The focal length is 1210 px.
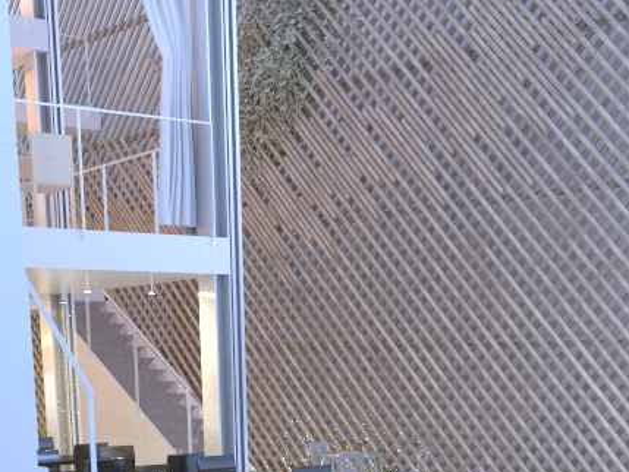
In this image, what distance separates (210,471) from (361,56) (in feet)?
10.7

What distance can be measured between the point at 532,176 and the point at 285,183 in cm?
199

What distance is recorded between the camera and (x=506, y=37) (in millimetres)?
6993

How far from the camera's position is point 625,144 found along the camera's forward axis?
21.2ft

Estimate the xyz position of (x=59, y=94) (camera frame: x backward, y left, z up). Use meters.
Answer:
(-7.55, 1.46, 0.75)

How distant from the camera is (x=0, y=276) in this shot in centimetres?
327

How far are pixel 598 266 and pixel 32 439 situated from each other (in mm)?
3940

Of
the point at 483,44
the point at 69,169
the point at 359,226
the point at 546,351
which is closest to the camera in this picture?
the point at 69,169

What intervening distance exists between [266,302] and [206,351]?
245 centimetres

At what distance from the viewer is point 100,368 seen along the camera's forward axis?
347 inches

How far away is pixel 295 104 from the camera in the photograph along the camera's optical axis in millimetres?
8230

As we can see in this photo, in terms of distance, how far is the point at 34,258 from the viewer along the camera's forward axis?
17.5ft

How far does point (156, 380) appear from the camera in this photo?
9.05 metres

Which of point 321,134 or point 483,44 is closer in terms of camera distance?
point 483,44

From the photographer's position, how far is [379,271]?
758cm

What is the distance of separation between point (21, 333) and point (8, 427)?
0.82 ft

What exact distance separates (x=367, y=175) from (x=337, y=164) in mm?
268

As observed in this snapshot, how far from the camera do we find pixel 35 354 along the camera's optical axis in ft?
35.2

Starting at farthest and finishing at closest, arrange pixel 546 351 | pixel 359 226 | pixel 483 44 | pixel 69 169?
1. pixel 359 226
2. pixel 483 44
3. pixel 546 351
4. pixel 69 169

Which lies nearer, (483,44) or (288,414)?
(483,44)

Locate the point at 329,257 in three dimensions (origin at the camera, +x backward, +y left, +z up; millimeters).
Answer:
(-7912, -92, -153)

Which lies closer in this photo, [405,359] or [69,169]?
[69,169]

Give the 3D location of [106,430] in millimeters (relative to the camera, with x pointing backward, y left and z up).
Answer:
(-8758, 1510, -1370)
